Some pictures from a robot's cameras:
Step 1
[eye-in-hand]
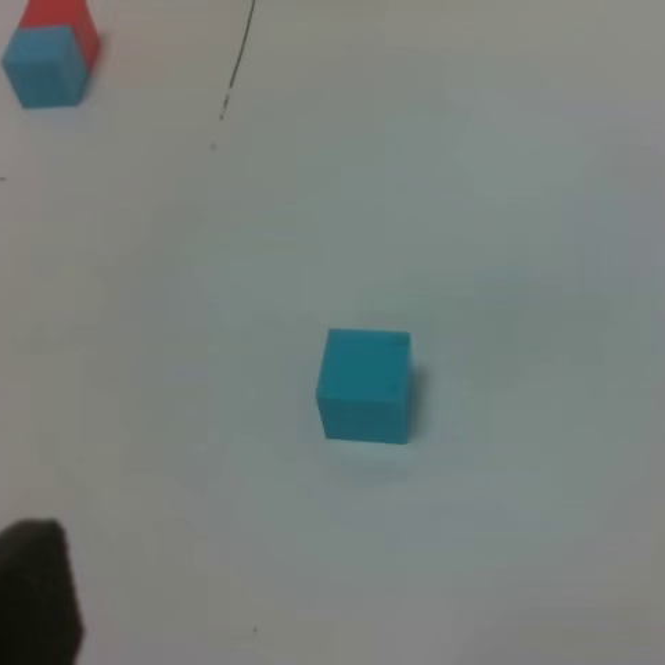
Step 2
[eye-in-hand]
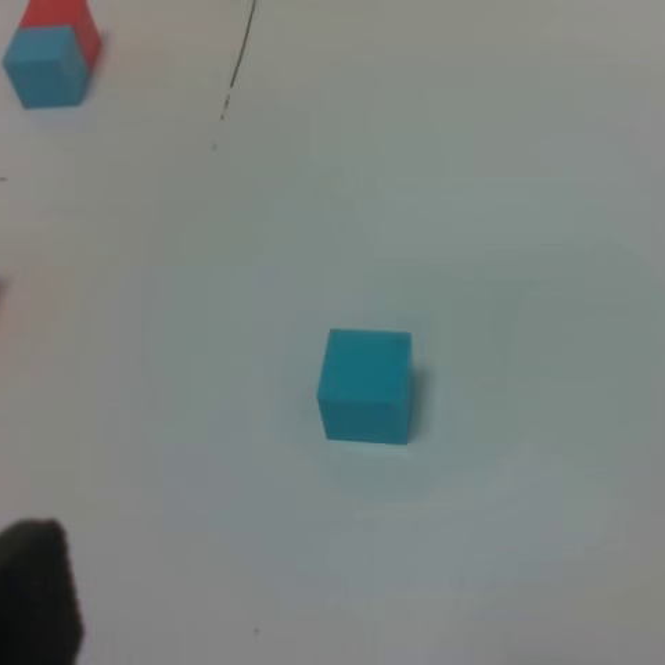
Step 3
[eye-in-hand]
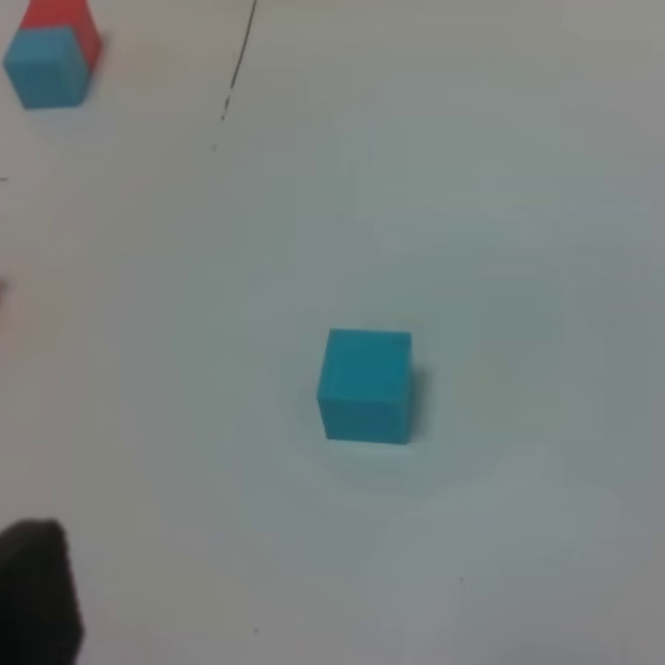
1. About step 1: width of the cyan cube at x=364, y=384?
about 0.042 metres
